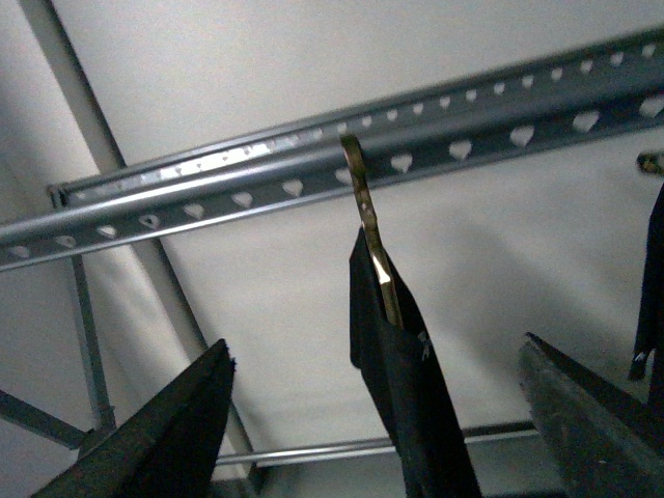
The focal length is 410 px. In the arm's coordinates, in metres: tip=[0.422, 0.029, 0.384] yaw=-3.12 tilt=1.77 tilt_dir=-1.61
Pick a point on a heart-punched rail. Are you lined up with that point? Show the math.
Heart-punched rail: pixel (311, 182)
Going straight down, the gripper lands at: (364, 346)
Gap right in the picture ~ -0.025 m
Gap up in the picture ~ 0.272 m
Picture right, in the arm's axes = (cos(yaw), sin(yaw)) = (cos(-3.12), sin(-3.12)) = (-1.000, -0.022)
Picture up, in the arm's axes = (-sin(yaw), cos(yaw)) = (0.022, -1.000)
Move = gap right * picture right + gap up * picture up = -0.025 * (-1.000, -0.022) + 0.272 * (0.022, -1.000) = (0.031, -0.271) m
Goal = tip + move = (0.422, 0.029) + (0.031, -0.271) = (0.453, -0.242) m
Distance to move = sqrt(0.031**2 + (-0.271)**2) = 0.273 m
Lined up (within 0.02 m)? 0.273 >= 0.02, so no
